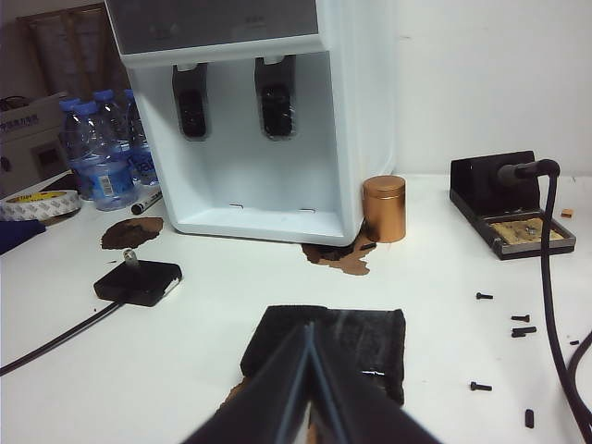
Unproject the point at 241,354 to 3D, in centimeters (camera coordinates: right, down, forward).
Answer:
(-4.8, 10.8, 34.0)

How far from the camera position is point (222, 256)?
1.586 ft

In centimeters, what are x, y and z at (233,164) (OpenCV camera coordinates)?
(-8.3, -7.0, 51.8)

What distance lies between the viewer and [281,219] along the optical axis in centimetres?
50.4

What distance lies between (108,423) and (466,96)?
0.581 m

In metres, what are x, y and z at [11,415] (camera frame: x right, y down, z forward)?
(-0.215, 0.145, 0.311)

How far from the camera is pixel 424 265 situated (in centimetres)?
42.1

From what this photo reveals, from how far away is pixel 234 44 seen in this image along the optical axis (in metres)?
0.391

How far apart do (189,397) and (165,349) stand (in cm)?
6.1

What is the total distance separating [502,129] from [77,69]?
6.031ft

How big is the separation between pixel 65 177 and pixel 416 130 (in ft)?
2.166

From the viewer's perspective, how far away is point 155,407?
1.001 feet

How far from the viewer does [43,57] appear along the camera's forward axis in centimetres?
185.9

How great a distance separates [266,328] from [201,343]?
0.081 metres

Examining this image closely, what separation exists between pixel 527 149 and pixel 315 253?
37.0 cm

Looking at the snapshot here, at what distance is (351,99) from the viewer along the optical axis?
16.22 inches

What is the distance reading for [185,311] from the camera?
0.399 m

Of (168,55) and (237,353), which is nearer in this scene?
(237,353)

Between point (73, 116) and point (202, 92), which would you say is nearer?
point (202, 92)

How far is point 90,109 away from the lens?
0.688 metres

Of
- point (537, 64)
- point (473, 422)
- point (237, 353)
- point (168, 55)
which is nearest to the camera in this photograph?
point (473, 422)

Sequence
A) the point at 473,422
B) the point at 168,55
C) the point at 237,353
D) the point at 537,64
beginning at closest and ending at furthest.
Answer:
the point at 473,422 → the point at 237,353 → the point at 168,55 → the point at 537,64

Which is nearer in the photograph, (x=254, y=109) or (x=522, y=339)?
(x=522, y=339)
